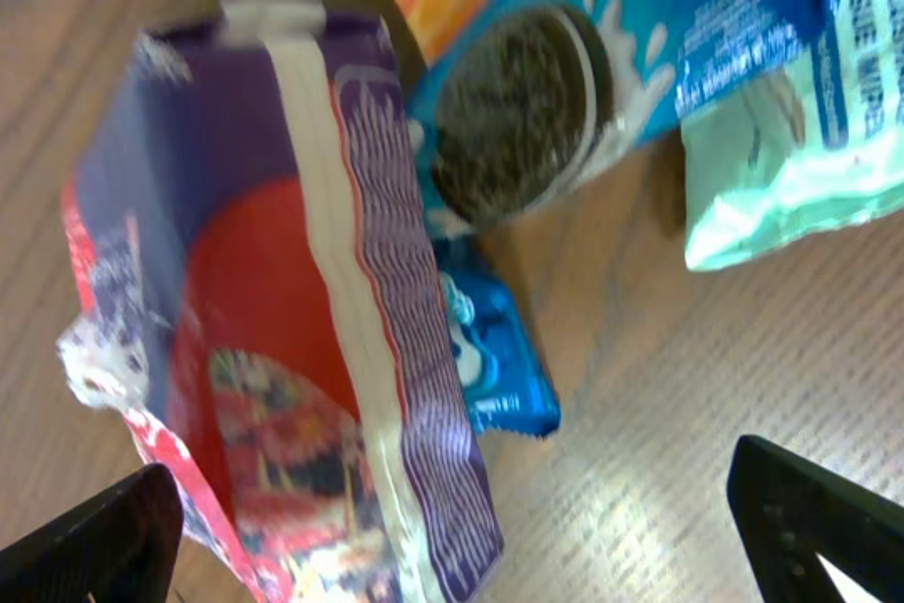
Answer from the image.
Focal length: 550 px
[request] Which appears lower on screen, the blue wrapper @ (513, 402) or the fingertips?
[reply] the fingertips
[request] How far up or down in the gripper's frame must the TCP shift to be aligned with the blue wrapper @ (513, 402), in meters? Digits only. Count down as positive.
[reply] 0.029
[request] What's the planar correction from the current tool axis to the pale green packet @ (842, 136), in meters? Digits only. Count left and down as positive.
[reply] [-0.087, -0.055]
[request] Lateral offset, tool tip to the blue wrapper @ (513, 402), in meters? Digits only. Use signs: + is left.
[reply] -0.023
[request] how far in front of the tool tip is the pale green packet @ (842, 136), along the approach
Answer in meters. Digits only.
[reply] 0.050
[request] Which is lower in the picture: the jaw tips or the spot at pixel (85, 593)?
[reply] the spot at pixel (85, 593)
